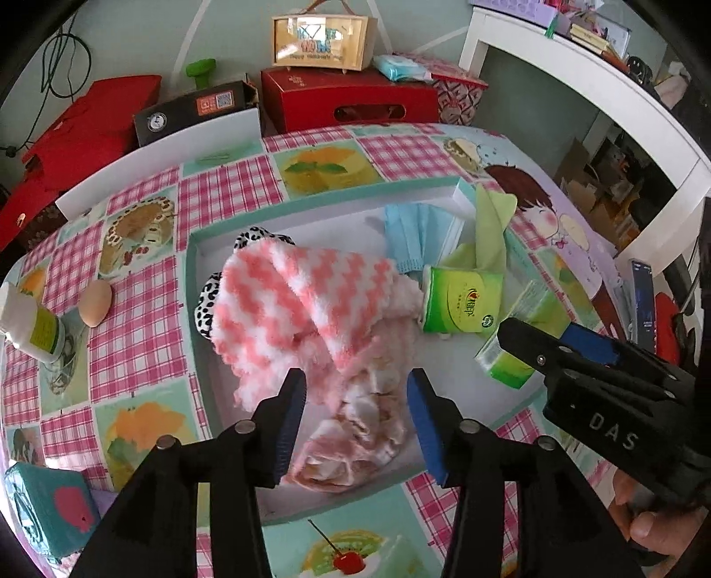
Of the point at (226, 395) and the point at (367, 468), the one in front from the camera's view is the point at (367, 468).
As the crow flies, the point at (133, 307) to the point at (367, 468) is 24.7 cm.
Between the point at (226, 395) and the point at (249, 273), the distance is 9.1 cm.
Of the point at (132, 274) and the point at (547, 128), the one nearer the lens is the point at (132, 274).
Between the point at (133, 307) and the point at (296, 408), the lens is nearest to the point at (296, 408).
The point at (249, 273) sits 15.0 cm from the camera.
